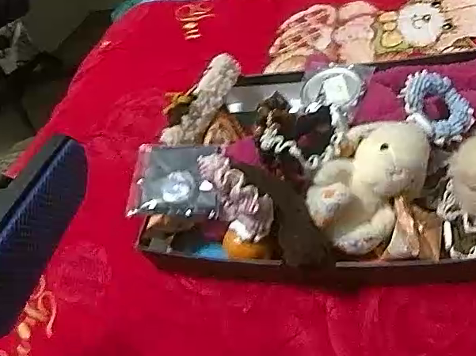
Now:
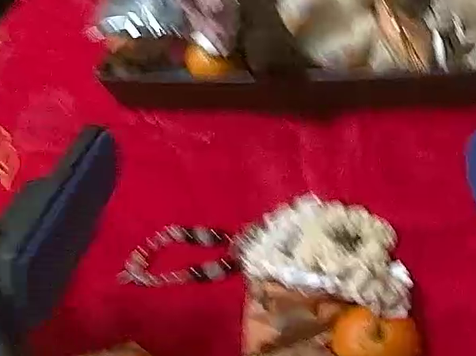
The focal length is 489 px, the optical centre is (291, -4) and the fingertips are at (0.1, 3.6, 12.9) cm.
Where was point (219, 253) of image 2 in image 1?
out of view
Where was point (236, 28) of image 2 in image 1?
[269, 221]
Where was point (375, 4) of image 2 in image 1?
[393, 200]
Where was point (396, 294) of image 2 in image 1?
out of view
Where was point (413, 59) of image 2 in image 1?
[426, 249]
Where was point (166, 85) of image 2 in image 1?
[204, 261]
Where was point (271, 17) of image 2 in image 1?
[301, 216]
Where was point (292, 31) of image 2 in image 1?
[319, 224]
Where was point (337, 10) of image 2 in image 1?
[359, 206]
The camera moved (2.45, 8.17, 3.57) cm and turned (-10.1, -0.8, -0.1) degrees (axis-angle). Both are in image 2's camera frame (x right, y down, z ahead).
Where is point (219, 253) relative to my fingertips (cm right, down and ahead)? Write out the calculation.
Match in image 1: out of view, so can't triangulate
Depth by eye ≈ 25.1 cm
Right of the camera ≈ -4.1 cm
Down from the camera ≈ 14.8 cm
Offset = (right, down, depth) − fingertips = (-4.1, 14.8, 25.1) − (0.1, 3.6, 12.9) = (-4.2, 11.2, 12.2) cm
If I closed now, would that point be between the fingertips? no
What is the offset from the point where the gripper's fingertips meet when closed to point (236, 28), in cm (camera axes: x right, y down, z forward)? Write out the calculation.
Match in image 1: (269, 221)
Lens distortion: too large to triangulate
Depth by eye ≈ 30.2 cm
Right of the camera = (x − centre x) × depth ÷ focal length = (236 − 291) × 30.2 ÷ 489 = -3.4 cm
Down from the camera = (y − centre y) × depth ÷ focal length = (28 − (-4)) × 30.2 ÷ 489 = 2.0 cm
Offset = (right, down, depth) − fingertips = (-3.4, 2.0, 30.2) − (0.1, 3.6, 12.9) = (-3.5, -1.6, 17.3) cm
If I closed now, would that point be between the fingertips? no
